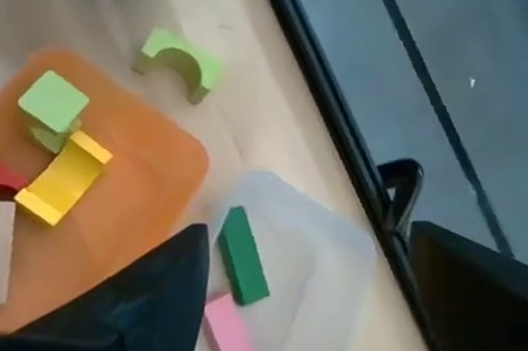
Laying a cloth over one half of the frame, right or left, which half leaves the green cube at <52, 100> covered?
left
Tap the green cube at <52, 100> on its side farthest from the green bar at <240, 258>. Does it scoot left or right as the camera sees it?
right
